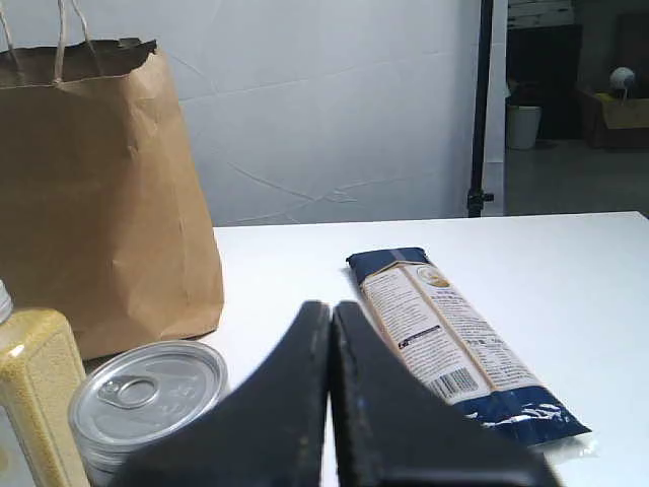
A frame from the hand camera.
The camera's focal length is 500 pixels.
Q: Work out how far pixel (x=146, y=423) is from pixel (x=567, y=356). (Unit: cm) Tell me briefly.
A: 35.6 centimetres
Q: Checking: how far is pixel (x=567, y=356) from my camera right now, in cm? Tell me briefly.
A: Roughly 43.7 centimetres from the viewpoint.
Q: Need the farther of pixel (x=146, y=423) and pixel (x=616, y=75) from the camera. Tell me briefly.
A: That would be pixel (x=616, y=75).
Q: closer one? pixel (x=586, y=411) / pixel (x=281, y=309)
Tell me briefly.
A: Should be pixel (x=586, y=411).
